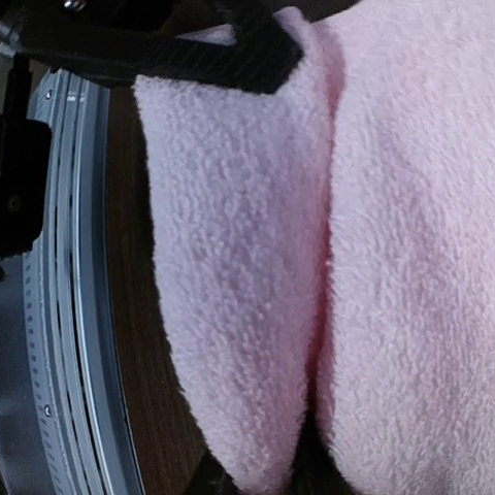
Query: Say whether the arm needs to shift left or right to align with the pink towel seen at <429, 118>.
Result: right
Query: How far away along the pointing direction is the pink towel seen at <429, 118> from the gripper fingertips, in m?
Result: 0.013
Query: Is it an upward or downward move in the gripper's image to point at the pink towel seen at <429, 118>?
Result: up
